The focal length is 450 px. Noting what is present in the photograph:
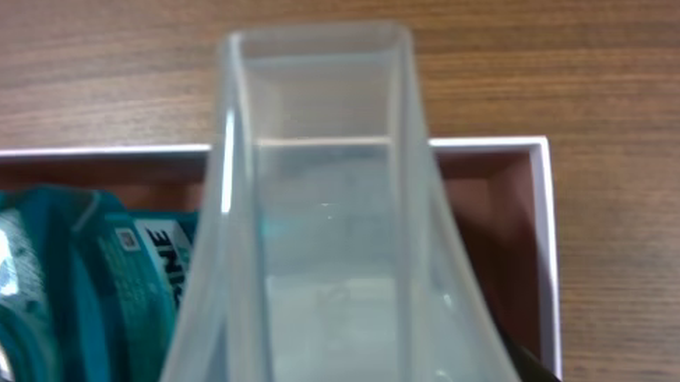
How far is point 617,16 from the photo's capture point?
0.204m

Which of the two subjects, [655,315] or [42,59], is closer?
[655,315]

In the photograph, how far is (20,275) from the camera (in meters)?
0.091

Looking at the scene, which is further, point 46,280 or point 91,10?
point 91,10

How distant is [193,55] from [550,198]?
0.195 meters

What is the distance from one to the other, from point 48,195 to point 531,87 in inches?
7.67

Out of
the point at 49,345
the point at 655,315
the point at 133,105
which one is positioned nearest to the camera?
the point at 49,345

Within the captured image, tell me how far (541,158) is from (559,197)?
98 millimetres

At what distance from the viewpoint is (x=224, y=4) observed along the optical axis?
0.783ft

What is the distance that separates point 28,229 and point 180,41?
17.2 centimetres

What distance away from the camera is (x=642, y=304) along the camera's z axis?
0.634 feet

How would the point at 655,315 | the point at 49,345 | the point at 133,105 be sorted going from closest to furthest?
the point at 49,345, the point at 655,315, the point at 133,105

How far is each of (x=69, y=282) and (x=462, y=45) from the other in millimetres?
189

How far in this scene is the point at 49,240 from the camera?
9.5 cm

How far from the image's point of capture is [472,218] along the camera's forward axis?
20.7 cm

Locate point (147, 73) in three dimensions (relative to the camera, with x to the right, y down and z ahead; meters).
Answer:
(-0.101, -0.063, 0.243)

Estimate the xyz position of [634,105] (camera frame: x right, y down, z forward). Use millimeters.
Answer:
(138, -40, 200)

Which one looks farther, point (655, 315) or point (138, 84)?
point (138, 84)

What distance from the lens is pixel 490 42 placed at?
0.214 meters

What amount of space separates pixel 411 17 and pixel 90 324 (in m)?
0.190

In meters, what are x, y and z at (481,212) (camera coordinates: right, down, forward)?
(0.066, 0.010, 0.207)

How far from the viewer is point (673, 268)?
0.630 ft

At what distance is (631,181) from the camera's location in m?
0.198
